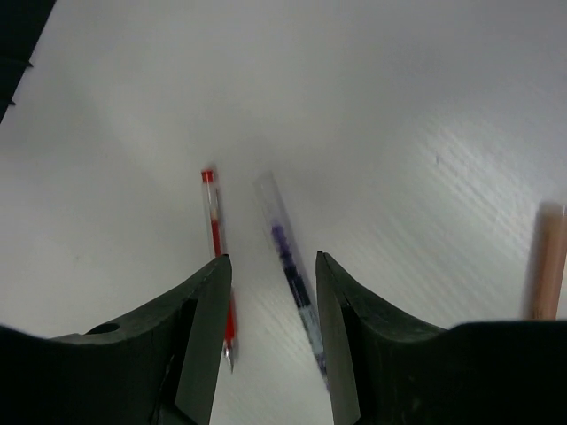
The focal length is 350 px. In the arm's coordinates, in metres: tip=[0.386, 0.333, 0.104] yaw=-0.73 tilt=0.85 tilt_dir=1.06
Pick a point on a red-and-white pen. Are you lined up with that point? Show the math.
Red-and-white pen: at (209, 176)
Going straight down, the gripper lands at: (304, 240)
Error right in the picture ~ -0.061 m
Error up in the picture ~ 0.041 m
Picture right, in the arm's axes = (cos(yaw), sin(yaw)) = (cos(-0.73), sin(-0.73)) = (0.745, -0.667)
Picture up, in the arm's axes = (-sin(yaw), cos(yaw)) = (0.667, 0.745)
Move = error right * picture right + error up * picture up = -0.061 * (0.745, -0.667) + 0.041 * (0.667, 0.745) = (-0.018, 0.071) m
Goal = tip + move = (0.386, 0.333) + (-0.018, 0.071) = (0.368, 0.404) m
Distance to move = sqrt((-0.018)**2 + 0.071**2) = 0.073 m
Lined up (within 0.02 m)? 0.073 >= 0.02, so no
